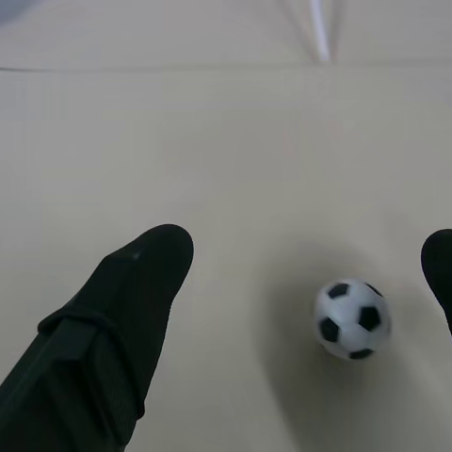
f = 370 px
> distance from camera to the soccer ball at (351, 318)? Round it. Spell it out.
eleven centimetres
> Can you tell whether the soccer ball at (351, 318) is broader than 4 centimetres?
no
